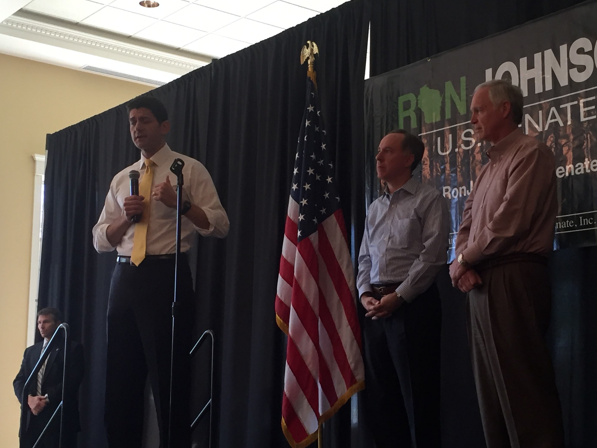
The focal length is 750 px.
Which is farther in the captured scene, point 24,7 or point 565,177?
point 24,7

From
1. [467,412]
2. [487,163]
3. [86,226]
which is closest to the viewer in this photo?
[487,163]

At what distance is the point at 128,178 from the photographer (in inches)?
123

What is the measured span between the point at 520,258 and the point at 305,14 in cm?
492

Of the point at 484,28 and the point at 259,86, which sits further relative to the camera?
the point at 259,86

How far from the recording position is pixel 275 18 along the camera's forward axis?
7.00 m

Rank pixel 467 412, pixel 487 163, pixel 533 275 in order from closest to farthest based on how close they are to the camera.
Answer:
1. pixel 533 275
2. pixel 487 163
3. pixel 467 412

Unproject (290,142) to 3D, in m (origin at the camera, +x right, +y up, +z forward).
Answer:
(-0.05, 0.53, 4.91)

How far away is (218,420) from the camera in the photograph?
5002 mm

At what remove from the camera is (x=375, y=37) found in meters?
4.36

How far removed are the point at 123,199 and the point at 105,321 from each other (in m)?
3.49

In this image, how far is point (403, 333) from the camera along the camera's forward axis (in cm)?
299

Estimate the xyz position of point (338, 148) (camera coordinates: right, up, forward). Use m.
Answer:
(0.24, 0.45, 4.42)

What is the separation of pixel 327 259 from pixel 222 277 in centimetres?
157

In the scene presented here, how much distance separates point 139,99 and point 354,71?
70.5 inches

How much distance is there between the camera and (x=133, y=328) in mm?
2782

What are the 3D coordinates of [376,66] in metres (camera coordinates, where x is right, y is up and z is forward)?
(0.45, 0.90, 4.31)

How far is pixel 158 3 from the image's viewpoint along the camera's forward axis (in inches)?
266

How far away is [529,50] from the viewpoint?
351 centimetres

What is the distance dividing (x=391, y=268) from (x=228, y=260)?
2180mm

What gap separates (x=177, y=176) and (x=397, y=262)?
3.48 feet

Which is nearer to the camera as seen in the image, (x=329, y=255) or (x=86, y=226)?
(x=329, y=255)

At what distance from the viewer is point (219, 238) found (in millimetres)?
4969
